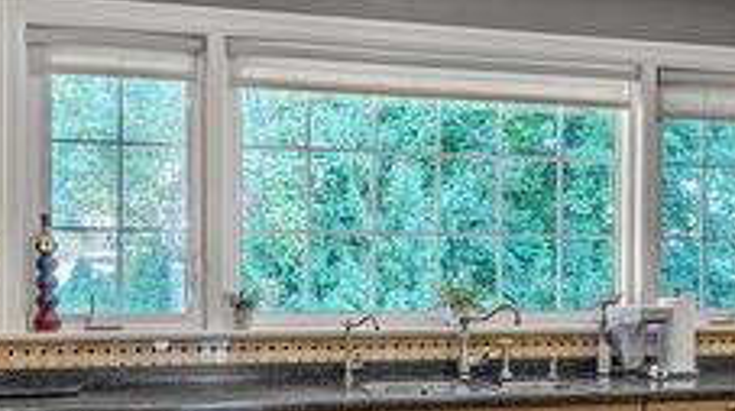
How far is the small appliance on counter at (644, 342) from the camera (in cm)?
380.1
